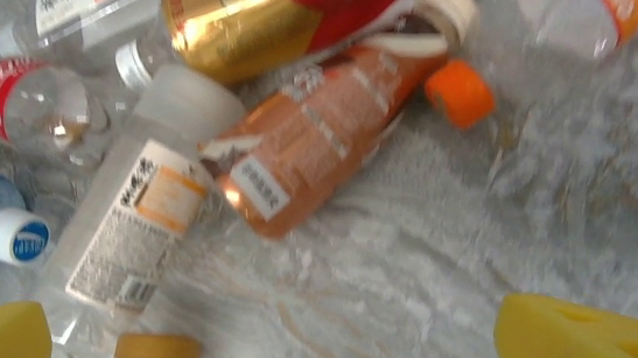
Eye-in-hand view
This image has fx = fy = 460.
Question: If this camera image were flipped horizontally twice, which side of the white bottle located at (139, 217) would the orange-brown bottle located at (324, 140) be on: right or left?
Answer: right

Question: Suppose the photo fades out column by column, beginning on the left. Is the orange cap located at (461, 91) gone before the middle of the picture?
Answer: no

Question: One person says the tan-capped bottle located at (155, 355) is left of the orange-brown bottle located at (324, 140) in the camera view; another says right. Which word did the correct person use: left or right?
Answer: left

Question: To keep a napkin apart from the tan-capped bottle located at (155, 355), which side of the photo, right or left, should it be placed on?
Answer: right

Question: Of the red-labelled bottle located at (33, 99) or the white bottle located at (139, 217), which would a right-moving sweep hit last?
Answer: the white bottle

